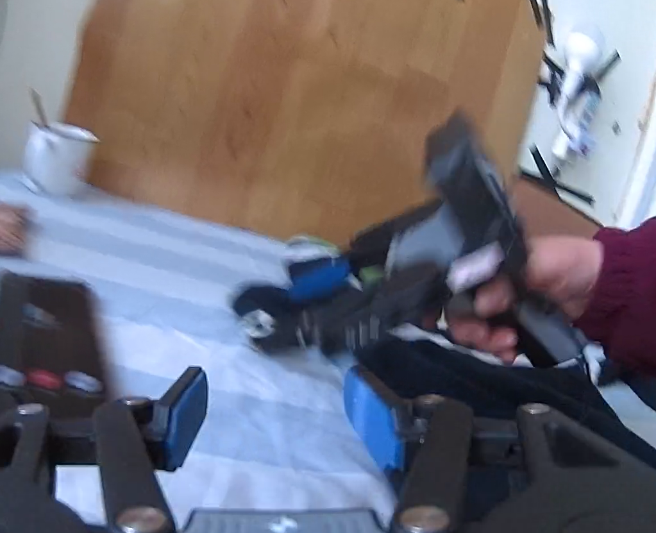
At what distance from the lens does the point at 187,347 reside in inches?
11.58

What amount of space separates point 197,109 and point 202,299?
40.2 centimetres

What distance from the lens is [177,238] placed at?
0.500 meters

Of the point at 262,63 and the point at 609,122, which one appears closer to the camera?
the point at 262,63

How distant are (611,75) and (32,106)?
1096mm

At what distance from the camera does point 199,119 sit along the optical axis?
671 millimetres

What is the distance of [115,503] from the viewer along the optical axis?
60 millimetres

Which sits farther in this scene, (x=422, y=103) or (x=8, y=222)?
(x=422, y=103)

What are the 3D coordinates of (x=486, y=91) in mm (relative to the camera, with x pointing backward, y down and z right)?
(-776, -306, 284)

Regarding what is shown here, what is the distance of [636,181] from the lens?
941 mm

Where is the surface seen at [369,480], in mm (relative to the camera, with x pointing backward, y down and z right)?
(-238, 114, 24)

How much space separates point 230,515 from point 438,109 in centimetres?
79.1

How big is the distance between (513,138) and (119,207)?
26.67 inches

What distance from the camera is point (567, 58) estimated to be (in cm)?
80.0

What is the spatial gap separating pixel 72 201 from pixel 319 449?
0.413m

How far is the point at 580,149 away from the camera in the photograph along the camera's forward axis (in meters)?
0.863

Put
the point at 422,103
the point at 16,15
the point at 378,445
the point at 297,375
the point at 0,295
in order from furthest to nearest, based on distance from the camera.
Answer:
the point at 422,103
the point at 16,15
the point at 297,375
the point at 0,295
the point at 378,445

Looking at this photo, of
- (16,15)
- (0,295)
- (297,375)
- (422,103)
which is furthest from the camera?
(422,103)

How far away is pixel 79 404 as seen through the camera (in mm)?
196

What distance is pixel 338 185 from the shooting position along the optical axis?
2.493ft

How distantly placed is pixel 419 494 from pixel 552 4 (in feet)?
3.214

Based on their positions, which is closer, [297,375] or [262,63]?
[297,375]

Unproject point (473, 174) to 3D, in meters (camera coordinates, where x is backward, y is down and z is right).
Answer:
(-0.261, -0.052, 0.083)
